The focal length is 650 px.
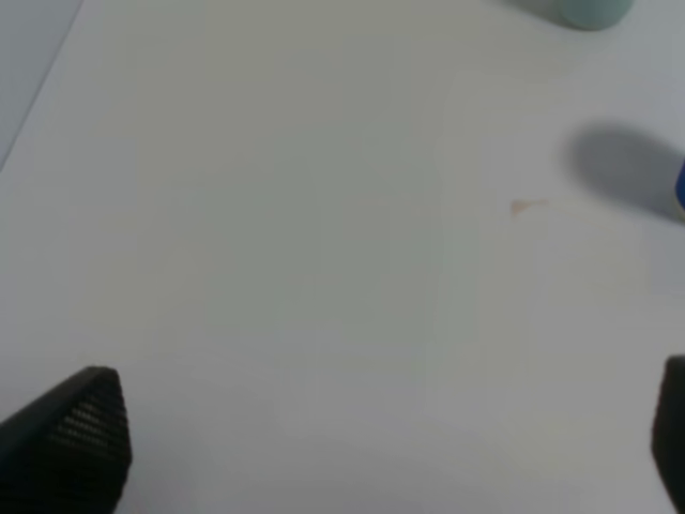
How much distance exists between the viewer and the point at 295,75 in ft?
1.659

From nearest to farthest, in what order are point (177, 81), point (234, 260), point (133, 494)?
1. point (133, 494)
2. point (234, 260)
3. point (177, 81)

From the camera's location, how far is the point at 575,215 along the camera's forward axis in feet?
1.374

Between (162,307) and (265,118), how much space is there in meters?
0.171

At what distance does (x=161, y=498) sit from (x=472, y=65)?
1.242 feet

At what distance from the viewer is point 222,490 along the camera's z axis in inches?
12.41

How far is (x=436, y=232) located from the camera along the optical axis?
1.351 ft

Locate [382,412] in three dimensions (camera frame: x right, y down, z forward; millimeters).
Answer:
(21, 83, 339)

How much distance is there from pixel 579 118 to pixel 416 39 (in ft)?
0.477

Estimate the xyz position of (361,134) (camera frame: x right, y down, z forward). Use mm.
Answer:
(14, -85, 467)

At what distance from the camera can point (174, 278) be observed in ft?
1.288

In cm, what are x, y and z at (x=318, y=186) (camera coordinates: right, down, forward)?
(-1.5, -4.5, 43.7)

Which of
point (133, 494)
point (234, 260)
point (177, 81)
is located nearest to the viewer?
point (133, 494)

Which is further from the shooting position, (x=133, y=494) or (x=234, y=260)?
(x=234, y=260)

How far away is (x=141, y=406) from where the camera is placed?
13.47 inches

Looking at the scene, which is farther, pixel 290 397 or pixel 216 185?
pixel 216 185

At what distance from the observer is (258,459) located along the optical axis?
32.4 centimetres

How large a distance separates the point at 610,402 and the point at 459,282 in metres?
0.103

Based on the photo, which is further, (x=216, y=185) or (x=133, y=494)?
(x=216, y=185)

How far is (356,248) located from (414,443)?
0.418 ft

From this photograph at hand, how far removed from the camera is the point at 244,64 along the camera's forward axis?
1.684ft

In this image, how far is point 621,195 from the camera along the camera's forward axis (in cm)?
42.9

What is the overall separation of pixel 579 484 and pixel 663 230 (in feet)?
0.588
